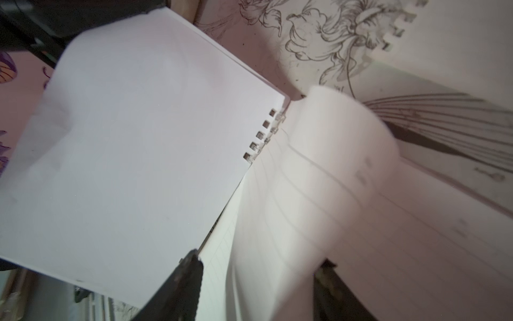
the thin white hole-punched paper page @ [125, 171] ahead of fingertips along the gripper's pointing direction: 2 inches.
Gripper-view vertical move to the thin white hole-punched paper page @ [125, 171]: Up.
the thin white hole-punched paper page @ [125, 171] left or right of hand: Left.
